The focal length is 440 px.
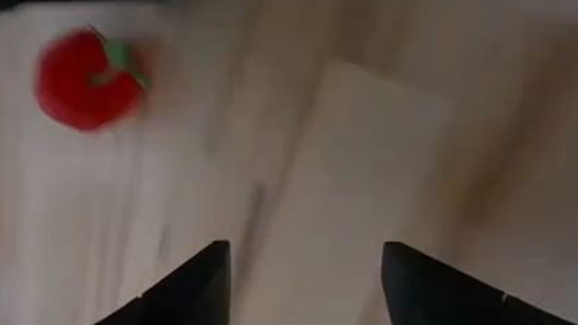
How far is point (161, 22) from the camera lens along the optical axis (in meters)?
0.17

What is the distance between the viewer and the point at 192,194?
179mm

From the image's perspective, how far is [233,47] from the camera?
0.518 ft

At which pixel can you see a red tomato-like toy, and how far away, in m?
(84, 81), 0.162 m

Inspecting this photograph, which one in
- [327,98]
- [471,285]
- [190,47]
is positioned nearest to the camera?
[471,285]

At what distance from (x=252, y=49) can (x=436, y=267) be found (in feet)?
0.33

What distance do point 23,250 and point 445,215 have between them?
24.5 cm

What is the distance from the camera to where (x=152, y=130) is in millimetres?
184

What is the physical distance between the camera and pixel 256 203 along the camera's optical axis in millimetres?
164

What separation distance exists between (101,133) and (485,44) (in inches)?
6.39

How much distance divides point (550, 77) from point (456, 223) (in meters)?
0.05

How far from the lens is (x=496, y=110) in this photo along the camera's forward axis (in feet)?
0.40

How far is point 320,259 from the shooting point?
15.5cm

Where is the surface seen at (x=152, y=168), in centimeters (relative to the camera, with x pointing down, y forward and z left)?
(0.3, 18.8, 6.0)

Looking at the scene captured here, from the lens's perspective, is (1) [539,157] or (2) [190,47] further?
(2) [190,47]

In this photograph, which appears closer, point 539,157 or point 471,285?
point 471,285

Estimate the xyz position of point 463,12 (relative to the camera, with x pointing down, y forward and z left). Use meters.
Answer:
(-0.040, 0.121, -0.046)

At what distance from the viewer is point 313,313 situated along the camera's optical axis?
160 millimetres
